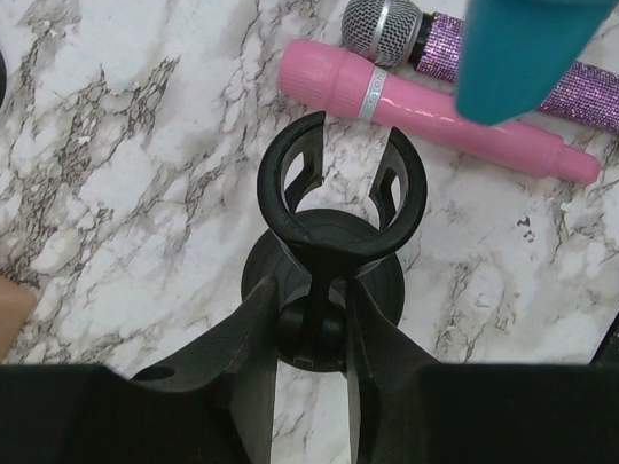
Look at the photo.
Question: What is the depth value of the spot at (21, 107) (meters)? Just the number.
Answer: 0.342

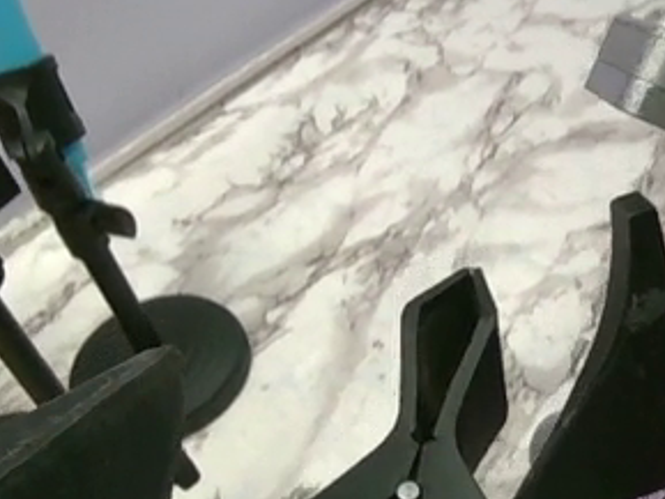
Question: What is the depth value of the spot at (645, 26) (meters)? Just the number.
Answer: 0.217

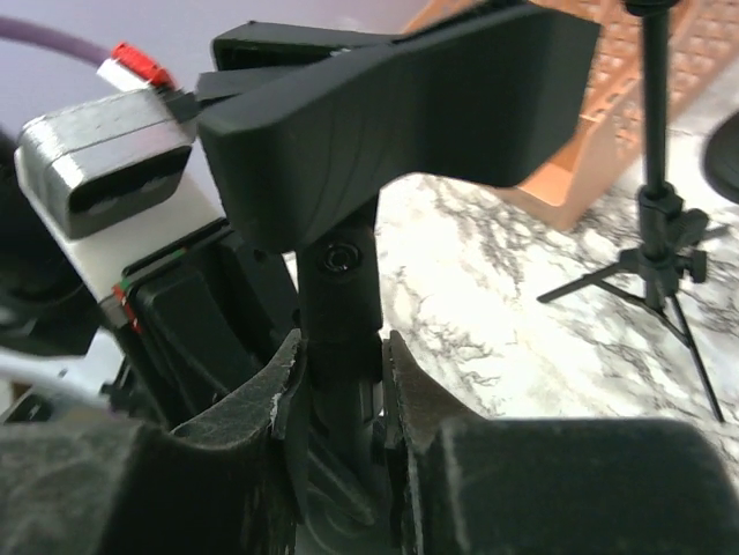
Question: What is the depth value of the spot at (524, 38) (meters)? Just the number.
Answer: 0.078

